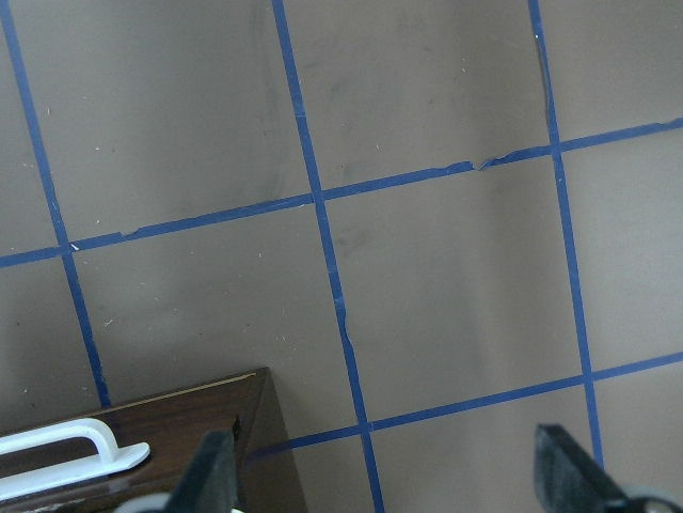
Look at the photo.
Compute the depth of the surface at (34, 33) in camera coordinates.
I'd estimate 444 millimetres.
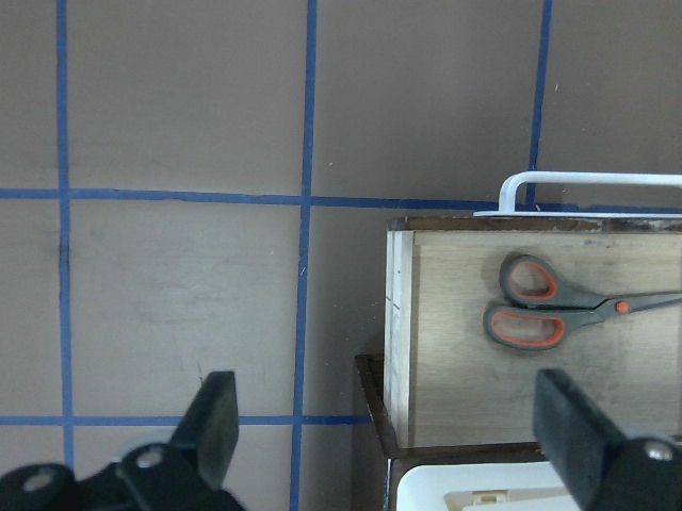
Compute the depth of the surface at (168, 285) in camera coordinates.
I'd estimate 514 millimetres.
